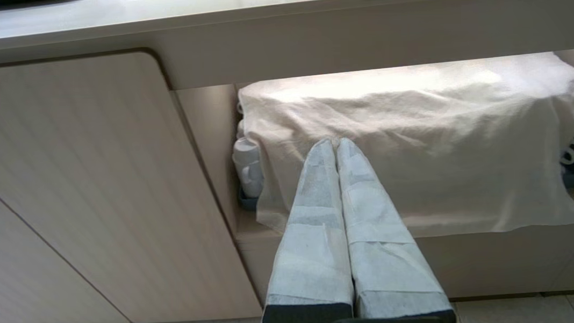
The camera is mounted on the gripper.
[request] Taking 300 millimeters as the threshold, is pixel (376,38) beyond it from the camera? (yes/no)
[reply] Yes.
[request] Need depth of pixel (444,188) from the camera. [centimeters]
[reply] Depth: 75 centimeters.
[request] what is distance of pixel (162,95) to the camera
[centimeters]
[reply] 53 centimeters or so.
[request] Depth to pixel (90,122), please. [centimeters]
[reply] Approximately 57 centimeters.
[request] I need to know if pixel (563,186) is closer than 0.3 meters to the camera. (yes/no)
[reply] No.
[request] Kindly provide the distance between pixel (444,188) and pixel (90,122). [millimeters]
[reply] Best guess: 689 millimeters.
